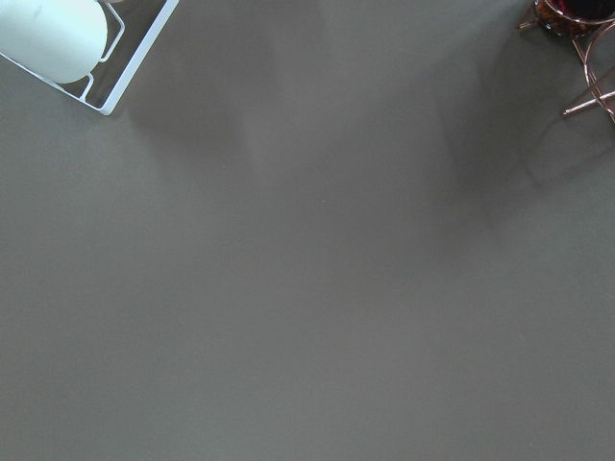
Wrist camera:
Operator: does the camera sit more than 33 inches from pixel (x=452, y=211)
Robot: No
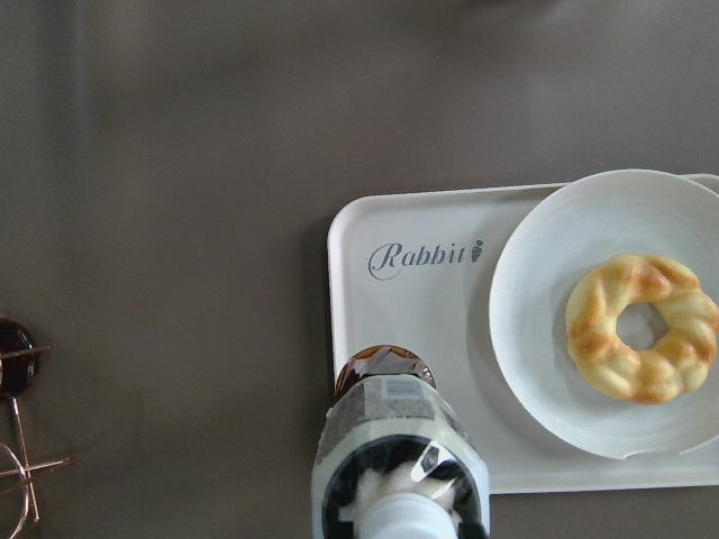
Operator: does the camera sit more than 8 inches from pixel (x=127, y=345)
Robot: Yes
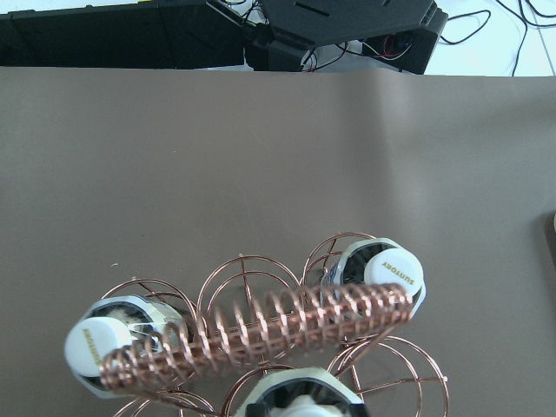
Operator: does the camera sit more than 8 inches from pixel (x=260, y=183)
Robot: Yes
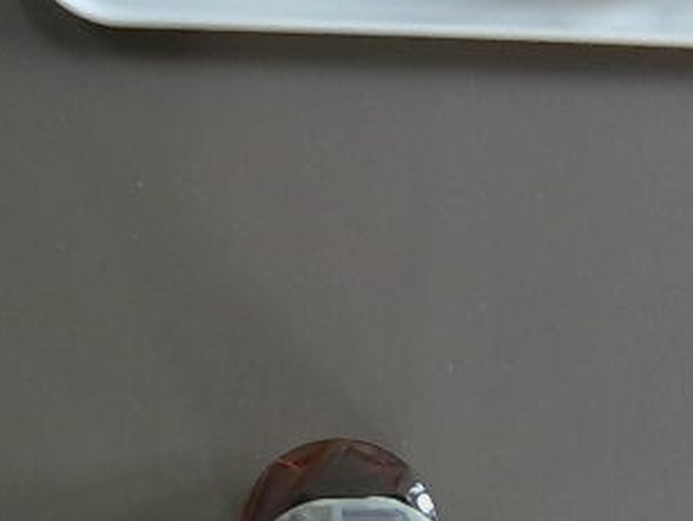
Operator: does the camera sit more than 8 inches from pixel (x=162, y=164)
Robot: Yes
